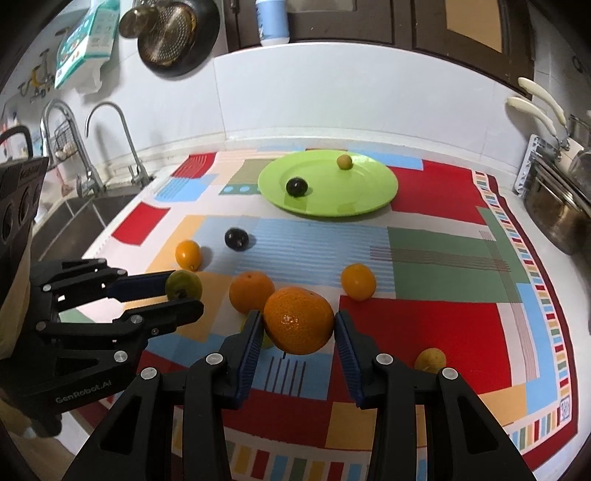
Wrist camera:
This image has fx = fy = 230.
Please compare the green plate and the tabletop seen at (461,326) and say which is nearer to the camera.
the tabletop
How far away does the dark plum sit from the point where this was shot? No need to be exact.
247 millimetres
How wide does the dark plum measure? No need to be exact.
29 millimetres
